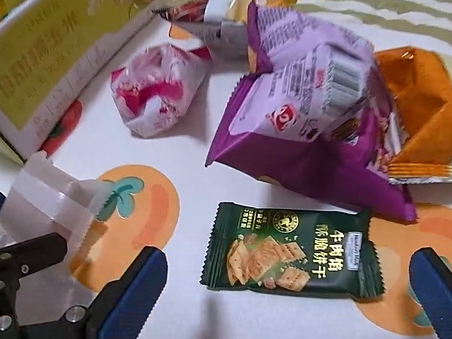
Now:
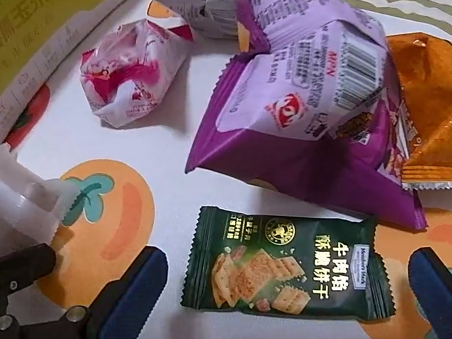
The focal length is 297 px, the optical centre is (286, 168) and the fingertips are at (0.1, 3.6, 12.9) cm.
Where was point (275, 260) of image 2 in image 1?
[280, 245]
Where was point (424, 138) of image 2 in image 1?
[410, 139]
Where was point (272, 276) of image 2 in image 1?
[278, 258]
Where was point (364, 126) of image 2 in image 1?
[353, 130]
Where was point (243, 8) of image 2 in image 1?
[251, 34]
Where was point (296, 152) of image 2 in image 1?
[294, 152]
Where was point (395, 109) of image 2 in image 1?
[386, 115]
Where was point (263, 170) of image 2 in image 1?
[266, 166]
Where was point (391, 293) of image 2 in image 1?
[381, 275]
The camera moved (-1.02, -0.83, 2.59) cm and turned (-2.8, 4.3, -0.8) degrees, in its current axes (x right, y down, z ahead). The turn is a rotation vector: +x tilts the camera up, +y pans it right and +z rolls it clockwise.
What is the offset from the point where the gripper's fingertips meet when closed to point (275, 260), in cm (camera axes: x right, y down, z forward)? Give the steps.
In image 1: (280, 245)
Lens distortion: small
Without the rotation = (280, 245) rotated by (2.8, -4.3, 0.8) degrees = (257, 230)
Disparity in y = 230 − 260 = -30 px
Pixels from centre = 230 − 168 = 62 px
Depth = (focal length × move down − pixels from centre × move ahead) ÷ disparity = (297 × (-0.83) − 62 × 2.59) ÷ (-30) = (-246.51 − 160.58) ÷ (-30) = -407.09 ÷ (-30) = 13.6 cm
Right of the camera ≈ -0.5 cm
Down from the camera ≈ 4.4 cm
From the fingertips = (right, down, depth) − fingertips = (-0.5, 4.4, 13.6) − (0.1, 3.6, 12.9) = (-0.6, 0.8, 0.7) cm
Between the fingers? yes
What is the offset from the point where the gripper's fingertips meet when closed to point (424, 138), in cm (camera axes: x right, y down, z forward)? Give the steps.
In image 1: (410, 139)
Lens distortion: too large to triangulate
Estimated depth ≈ 13.2 cm
Right of the camera ≈ 6.7 cm
Down from the camera ≈ -1.4 cm
From the fingertips = (right, down, depth) − fingertips = (6.7, -1.4, 13.2) − (0.1, 3.6, 12.9) = (6.6, -5.0, 0.3) cm
Between the fingers? no
